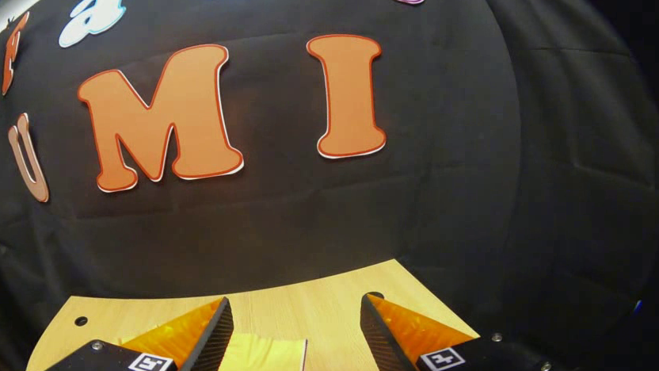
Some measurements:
Depth of the surface at (x=427, y=177) from the viewer (cm)?
64.0 centimetres from the camera.
Please compute the straight-line distance between the surface at (x=263, y=245) and the surface at (x=251, y=47). Answer in cm.
It's about 49.2 centimetres.
Estimate the camera's range to the surface at (x=391, y=19). Answer in cm.
About 47.3 centimetres.
Along the viewing direction, how far away is the surface at (x=379, y=286) (cm)?
It's 59.8 centimetres away.
The surface at (x=432, y=133) is how far from the camera (cm)?
60.2 centimetres from the camera.
which is nearer, the surface at (x=263, y=245) or the surface at (x=251, y=47)
The nearer one is the surface at (x=251, y=47).
Taking depth into account, what's the distance between the surface at (x=269, y=264) and the surface at (x=432, y=133) (cm)?
It's about 55.3 centimetres.
I'm wondering how far the surface at (x=379, y=286) is from the surface at (x=427, y=177). Answer in cm.
Somewhere around 33.8 centimetres.
